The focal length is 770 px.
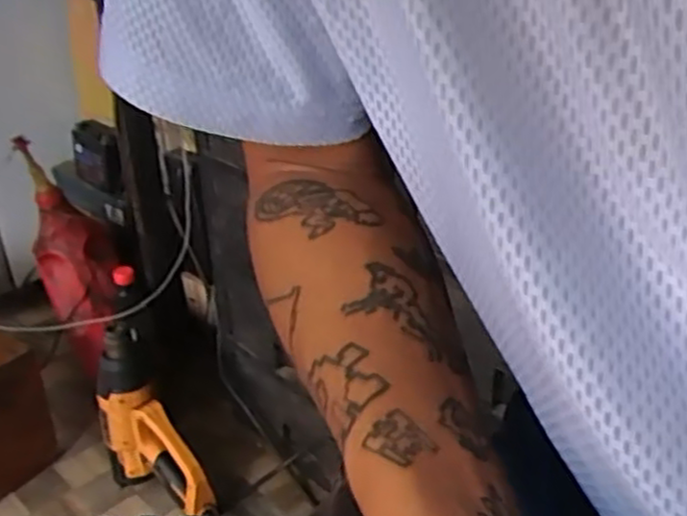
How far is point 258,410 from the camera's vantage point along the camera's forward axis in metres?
1.194

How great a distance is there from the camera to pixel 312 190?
35.1 cm

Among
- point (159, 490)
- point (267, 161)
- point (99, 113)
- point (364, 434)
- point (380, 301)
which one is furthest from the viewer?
point (99, 113)

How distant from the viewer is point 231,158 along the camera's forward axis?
103.9 centimetres

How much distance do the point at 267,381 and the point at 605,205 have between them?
98.4 cm

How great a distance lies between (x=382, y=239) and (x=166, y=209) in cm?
100.7

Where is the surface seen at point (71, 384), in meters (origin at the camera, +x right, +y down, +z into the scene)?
(-0.452, 0.211, 1.268)

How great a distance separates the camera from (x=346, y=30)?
261 millimetres

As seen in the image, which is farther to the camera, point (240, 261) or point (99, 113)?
point (99, 113)

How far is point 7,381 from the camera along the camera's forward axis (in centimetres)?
104.9

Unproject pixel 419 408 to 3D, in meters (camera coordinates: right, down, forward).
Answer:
(0.026, 0.051, 0.259)

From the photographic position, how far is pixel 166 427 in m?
1.051

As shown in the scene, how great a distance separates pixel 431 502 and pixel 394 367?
0.197 feet

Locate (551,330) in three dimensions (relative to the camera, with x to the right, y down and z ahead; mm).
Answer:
(52, 18, 195)

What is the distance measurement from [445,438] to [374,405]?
0.084 feet

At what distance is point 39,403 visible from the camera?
114.0 centimetres

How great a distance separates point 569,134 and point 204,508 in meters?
0.953

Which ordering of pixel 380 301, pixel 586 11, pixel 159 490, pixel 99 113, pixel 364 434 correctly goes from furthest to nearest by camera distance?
pixel 99 113
pixel 159 490
pixel 380 301
pixel 364 434
pixel 586 11

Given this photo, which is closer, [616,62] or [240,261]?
[616,62]

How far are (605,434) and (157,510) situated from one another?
100.5cm

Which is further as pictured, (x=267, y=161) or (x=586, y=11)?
(x=267, y=161)

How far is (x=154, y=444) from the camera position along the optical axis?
109.2 centimetres

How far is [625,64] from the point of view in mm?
180
